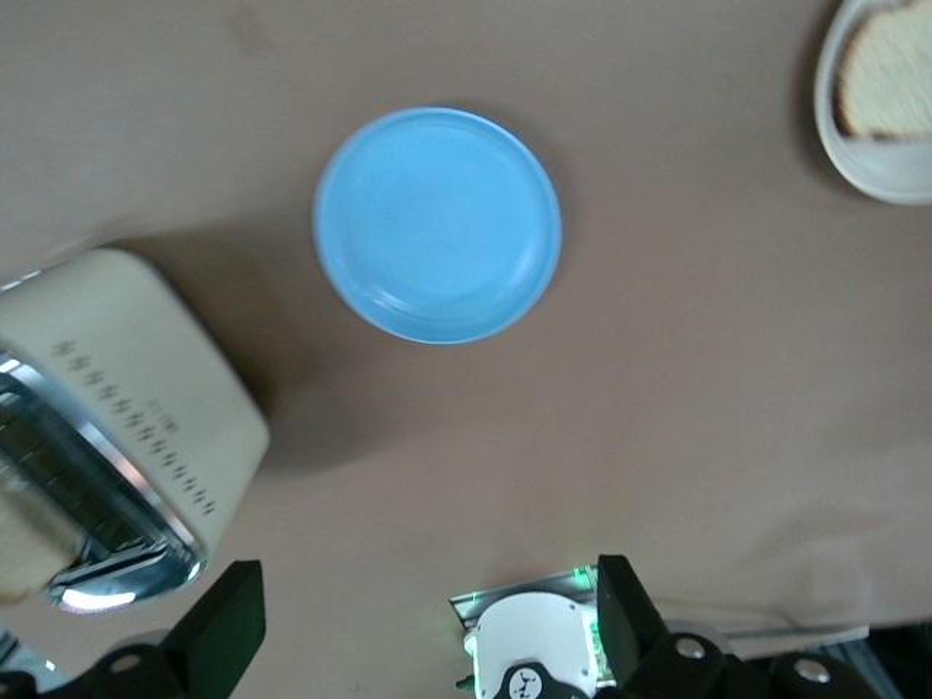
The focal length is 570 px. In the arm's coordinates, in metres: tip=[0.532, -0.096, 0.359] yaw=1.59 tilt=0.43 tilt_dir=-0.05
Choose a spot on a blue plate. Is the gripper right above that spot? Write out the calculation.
Blue plate: at (439, 211)
Spot straight below the gripper: (470, 221)
Offset right in the picture ≈ -0.026 m
Offset up in the picture ≈ 0.007 m
Picture right, in the arm's axes = (cos(yaw), sin(yaw)) = (cos(1.59), sin(1.59)) = (-0.019, 1.000)
Picture up, in the arm's axes = (-sin(yaw), cos(yaw)) = (-1.000, -0.019)
Move = offset right * picture right + offset up * picture up = -0.026 * (-0.019, 1.000) + 0.007 * (-1.000, -0.019) = (-0.007, -0.026) m
New position = tip + move = (0.532, -0.096) + (-0.007, -0.026) = (0.525, -0.122) m
Length of the move = sqrt((-0.007)^2 + (-0.026)^2) = 0.027 m
Lined up (within 0.02 m)? 0.027 >= 0.02, so no
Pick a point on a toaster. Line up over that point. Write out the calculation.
Toaster: at (134, 430)
Spot straight below the gripper: (470, 221)
Offset right in the picture ≈ -0.238 m
Offset up in the picture ≈ -0.105 m
Picture right, in the arm's axes = (cos(yaw), sin(yaw)) = (cos(1.59), sin(1.59)) = (-0.019, 1.000)
Picture up, in the arm's axes = (-sin(yaw), cos(yaw)) = (-1.000, -0.019)
Move = offset right * picture right + offset up * picture up = -0.238 * (-0.019, 1.000) + (-0.105) * (-1.000, -0.019) = (0.110, -0.236) m
New position = tip + move = (0.532, -0.096) + (0.110, -0.236) = (0.642, -0.332) m
Length of the move = sqrt(0.110^2 + (-0.236)^2) = 0.260 m
Lined up before the move (within 0.02 m)? 0.260 >= 0.02, so no
